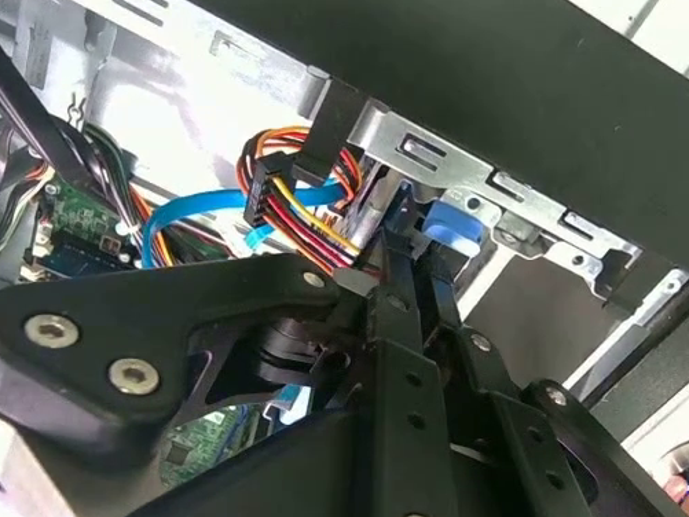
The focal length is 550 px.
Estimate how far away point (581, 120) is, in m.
0.120
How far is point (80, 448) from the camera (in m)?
0.070
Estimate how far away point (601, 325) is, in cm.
16.9
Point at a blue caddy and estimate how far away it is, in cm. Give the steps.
Location: (451, 234)
Edge pixels: (426, 214), (481, 242)
Span in pixels = sqrt((481 - 426)^2 + (242 - 214)^2) = 62 px
Real span: about 1.7 cm
Distance from the camera = focal length * real span / span in pixels = 550 * 1.7 / 62 = 15.1 cm
